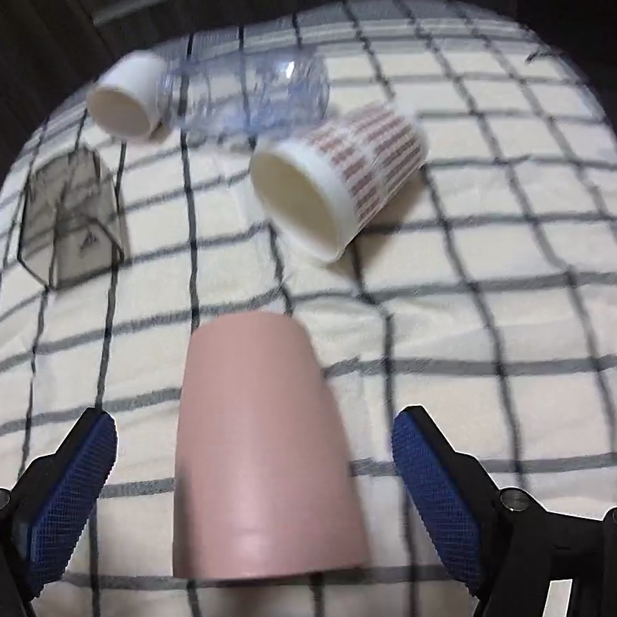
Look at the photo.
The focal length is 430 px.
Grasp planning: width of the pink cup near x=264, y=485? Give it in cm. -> About 6.8 centimetres
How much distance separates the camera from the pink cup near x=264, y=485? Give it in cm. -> About 13.8 centimetres
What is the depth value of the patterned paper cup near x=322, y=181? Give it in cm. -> About 19.6 centimetres
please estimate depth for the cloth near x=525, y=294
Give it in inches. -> About 8.0 inches
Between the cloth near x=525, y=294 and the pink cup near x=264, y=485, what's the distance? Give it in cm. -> About 17.4 centimetres
